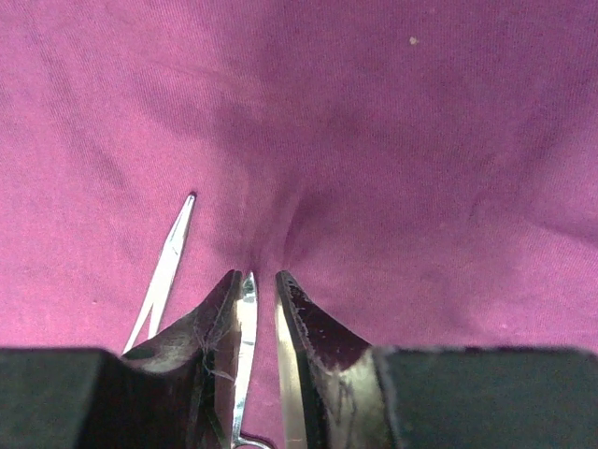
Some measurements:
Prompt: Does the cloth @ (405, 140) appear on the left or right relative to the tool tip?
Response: Right.

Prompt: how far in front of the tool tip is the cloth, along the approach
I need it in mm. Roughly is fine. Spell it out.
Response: Twenty millimetres.

